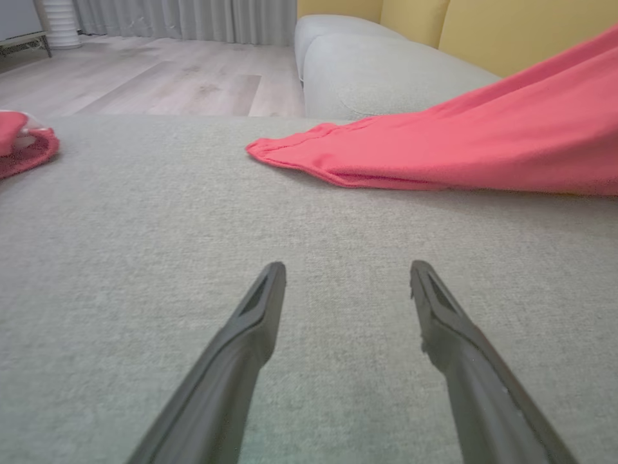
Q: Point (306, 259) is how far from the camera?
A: 18.1 cm.
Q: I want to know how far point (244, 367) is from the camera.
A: 7.5 cm.
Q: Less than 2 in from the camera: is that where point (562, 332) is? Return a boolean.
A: False
